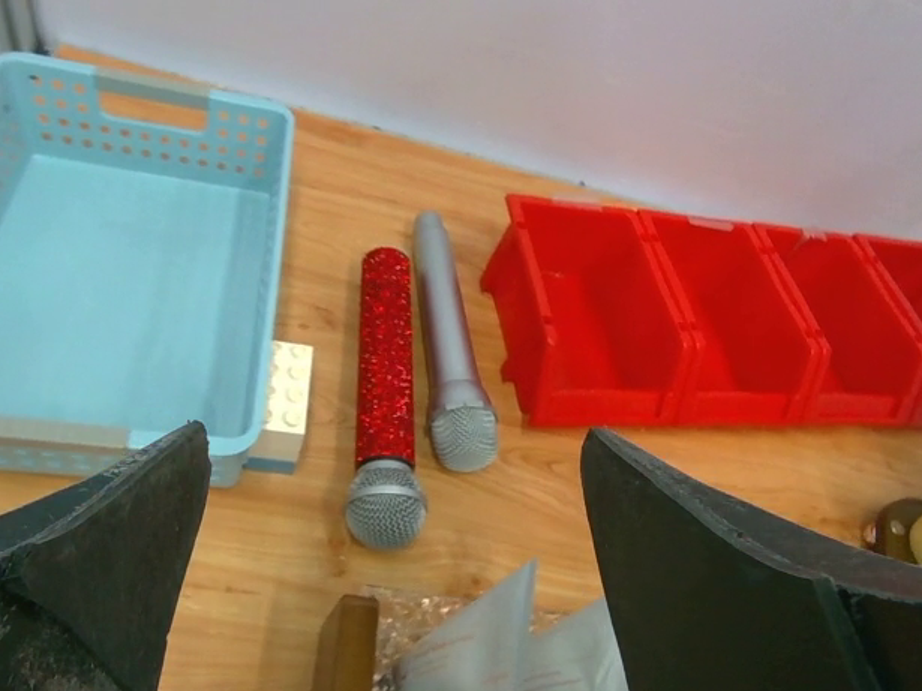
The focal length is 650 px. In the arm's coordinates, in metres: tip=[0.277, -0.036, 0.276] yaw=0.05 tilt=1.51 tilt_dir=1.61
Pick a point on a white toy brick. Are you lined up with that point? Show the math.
White toy brick: pixel (276, 448)
Spot straight below the gripper: (283, 667)
Error right in the picture ≈ -0.020 m
Error up in the picture ≈ 0.115 m
Picture right, in the arm's axes = (cos(yaw), sin(yaw)) = (cos(0.05), sin(0.05)) = (0.999, 0.050)
Picture up, in the arm's axes = (-sin(yaw), cos(yaw)) = (-0.050, 0.999)
Move = error right × picture right + error up × picture up = -0.020 × (0.999, 0.050) + 0.115 × (-0.050, 0.999) = (-0.026, 0.114) m
New position = tip + move = (0.277, -0.036) + (-0.026, 0.114) = (0.251, 0.078) m
Length of the move = √((-0.026)² + 0.114²) = 0.117 m
Lined up (within 0.02 m)? 0.117 ≥ 0.02, so no
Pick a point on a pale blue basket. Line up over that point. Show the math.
Pale blue basket: pixel (56, 329)
Spot straight below the gripper: (283, 667)
Error right in the picture ≈ -0.176 m
Error up in the picture ≈ 0.200 m
Picture right, in the arm's axes = (cos(yaw), sin(yaw)) = (cos(0.05), sin(0.05)) = (0.999, 0.050)
Picture up, in the arm's axes = (-sin(yaw), cos(yaw)) = (-0.050, 0.999)
Move = error right × picture right + error up × picture up = -0.176 × (0.999, 0.050) + 0.200 × (-0.050, 0.999) = (-0.186, 0.191) m
New position = tip + move = (0.277, -0.036) + (-0.186, 0.191) = (0.091, 0.155) m
Length of the move = √((-0.186)² + 0.191²) = 0.267 m
Lined up before the move (within 0.02 m)? 0.267 ≥ 0.02, so no
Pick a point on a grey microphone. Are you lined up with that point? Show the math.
Grey microphone: pixel (462, 412)
Spot straight below the gripper: (283, 667)
Error right in the picture ≈ 0.097 m
Error up in the picture ≈ 0.151 m
Picture right, in the arm's axes = (cos(yaw), sin(yaw)) = (cos(0.05), sin(0.05)) = (0.999, 0.050)
Picture up, in the arm's axes = (-sin(yaw), cos(yaw)) = (-0.050, 0.999)
Move = error right × picture right + error up × picture up = 0.097 × (0.999, 0.050) + 0.151 × (-0.050, 0.999) = (0.089, 0.156) m
New position = tip + move = (0.277, -0.036) + (0.089, 0.156) = (0.366, 0.120) m
Length of the move = √(0.089² + 0.156²) = 0.180 m
Lined up (within 0.02 m)? 0.180 ≥ 0.02, so no
